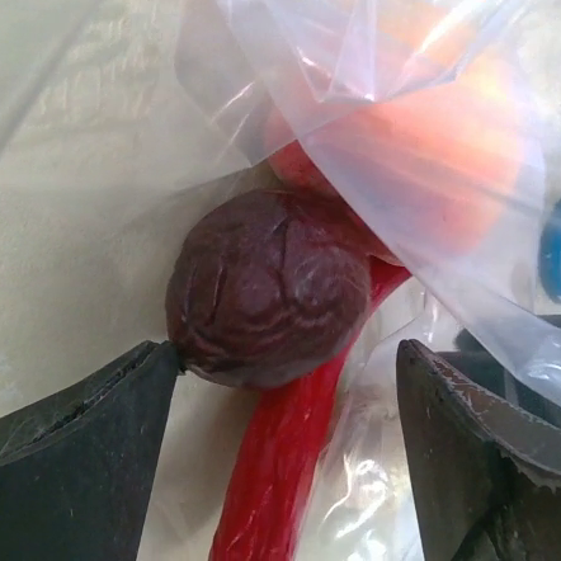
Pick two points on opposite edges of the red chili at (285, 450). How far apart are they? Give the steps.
Physical size ≈ 2.6 cm
Endpoints: (242, 438), (316, 459)
Size in pixels = √((316 − 242)² + (459 − 438)²) = 77 px
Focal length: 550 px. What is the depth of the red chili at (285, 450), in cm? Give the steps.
Depth = focal length × physical size / size in pixels = 550 × 2.6 / 77 = 18.6 cm
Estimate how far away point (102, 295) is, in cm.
16.5
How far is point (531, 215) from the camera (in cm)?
28.5
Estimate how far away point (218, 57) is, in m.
0.176
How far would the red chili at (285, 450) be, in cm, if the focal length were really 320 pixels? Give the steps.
Depth = focal length × physical size / size in pixels = 320 × 2.6 / 77 = 10.8 cm
